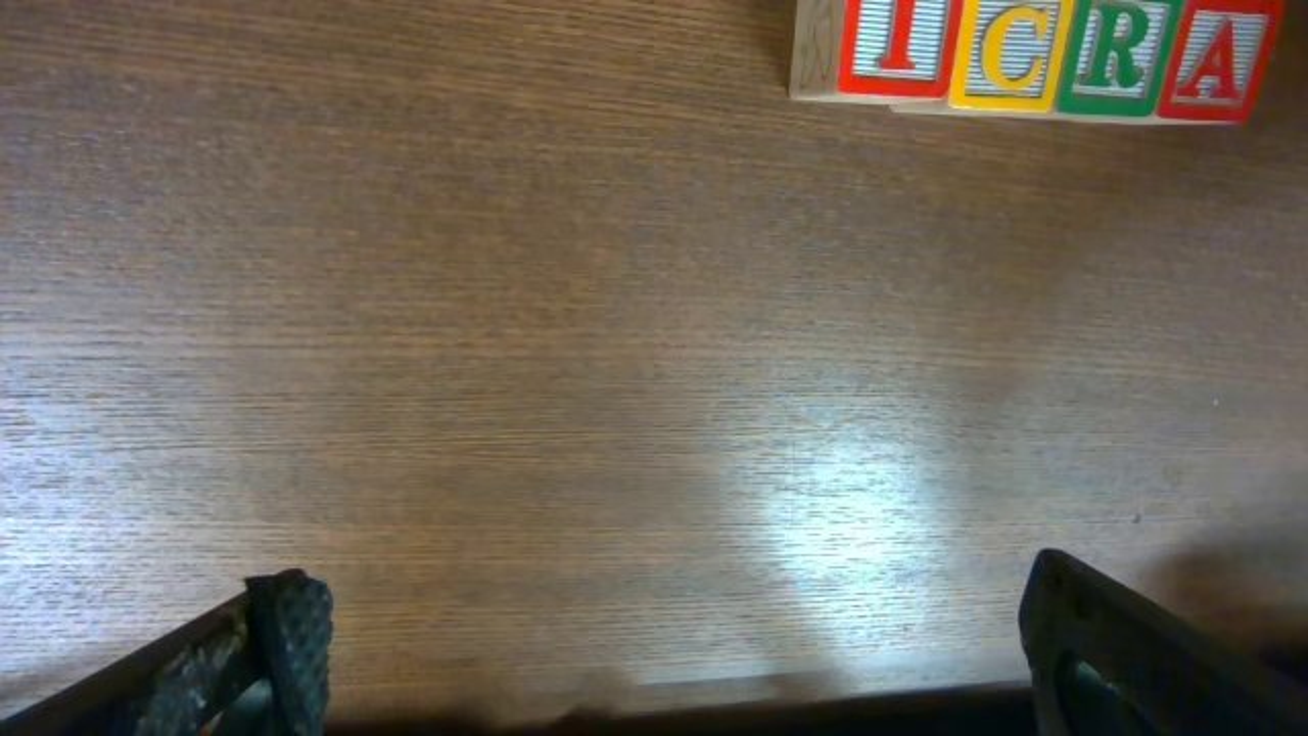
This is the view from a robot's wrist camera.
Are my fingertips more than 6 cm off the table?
yes
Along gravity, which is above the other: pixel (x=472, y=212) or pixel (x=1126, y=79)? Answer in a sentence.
Pixel (x=1126, y=79) is higher.
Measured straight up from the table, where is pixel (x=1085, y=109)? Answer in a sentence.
Its height is 2.8 cm.
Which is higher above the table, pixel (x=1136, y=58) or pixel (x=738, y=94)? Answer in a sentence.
It's pixel (x=1136, y=58).
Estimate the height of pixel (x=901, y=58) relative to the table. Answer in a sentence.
Its height is 2.9 cm.
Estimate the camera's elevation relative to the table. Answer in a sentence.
The camera is at 19.1 cm.
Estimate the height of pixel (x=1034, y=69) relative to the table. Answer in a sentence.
Its height is 3.0 cm.
